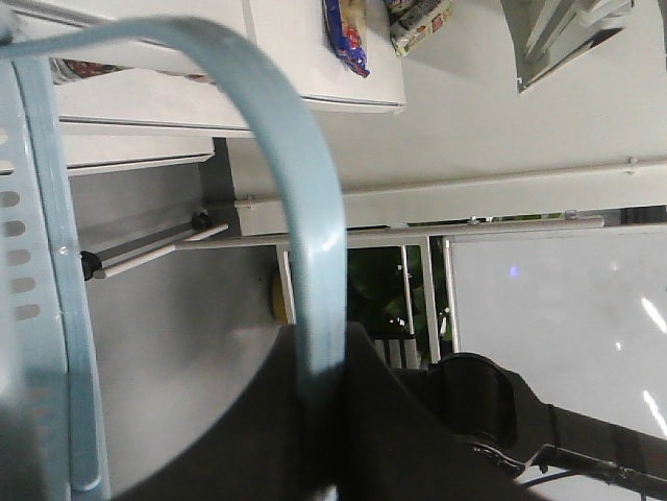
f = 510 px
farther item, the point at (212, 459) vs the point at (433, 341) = The point at (433, 341)
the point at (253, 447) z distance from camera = 7.5 centimetres
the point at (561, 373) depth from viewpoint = 118.1 centimetres
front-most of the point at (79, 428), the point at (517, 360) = The point at (79, 428)
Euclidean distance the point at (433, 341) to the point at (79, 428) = 113.1 centimetres
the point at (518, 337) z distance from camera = 119.7 centimetres
